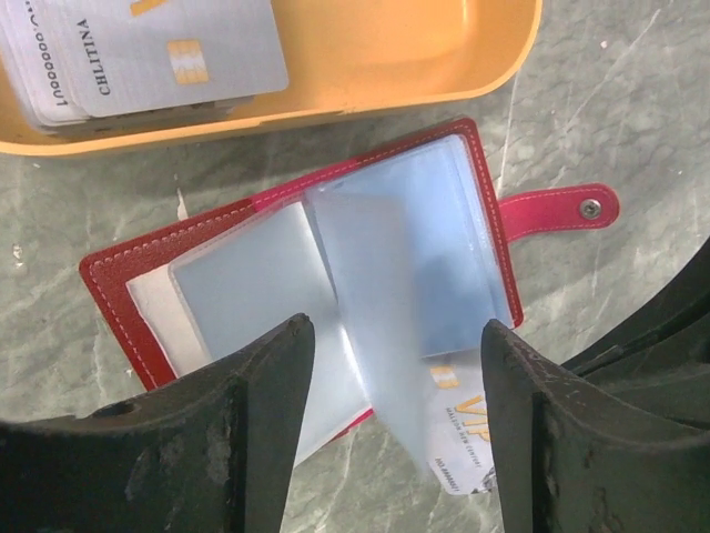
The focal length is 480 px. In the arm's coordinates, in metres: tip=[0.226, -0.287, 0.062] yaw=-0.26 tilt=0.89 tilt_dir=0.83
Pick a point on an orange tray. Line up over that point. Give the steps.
Orange tray: at (383, 54)
Spot straight below the gripper: (346, 301)
Error right in the picture: about 0.017 m
Error up in the picture: about 0.096 m
Picture right, in the arm's axes = (cos(yaw), sin(yaw)) = (cos(-0.26), sin(-0.26)) = (0.966, -0.257)
Picture up, in the arm's axes = (-sin(yaw), cos(yaw)) = (0.257, 0.966)
Move = error right * picture right + error up * picture up = 0.017 * (0.966, -0.257) + 0.096 * (0.257, 0.966) = (0.041, 0.088) m
Goal = tip + move = (0.226, -0.287) + (0.041, 0.088) = (0.267, -0.199) m
Distance to move = sqrt(0.041^2 + 0.088^2) = 0.097 m
Already lined up (within 0.02 m)? 0.097 >= 0.02, so no
